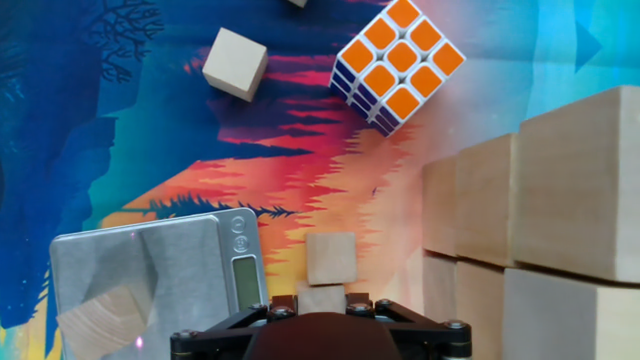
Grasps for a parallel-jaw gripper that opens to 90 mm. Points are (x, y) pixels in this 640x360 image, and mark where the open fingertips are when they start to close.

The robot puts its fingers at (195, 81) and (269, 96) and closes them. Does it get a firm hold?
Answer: Yes

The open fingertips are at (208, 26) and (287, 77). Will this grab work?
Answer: Yes

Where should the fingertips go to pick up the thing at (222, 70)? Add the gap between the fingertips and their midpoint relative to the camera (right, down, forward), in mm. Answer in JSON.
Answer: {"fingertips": [[200, 54], [275, 87]], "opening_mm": 53, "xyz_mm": [-57, -76, 300]}

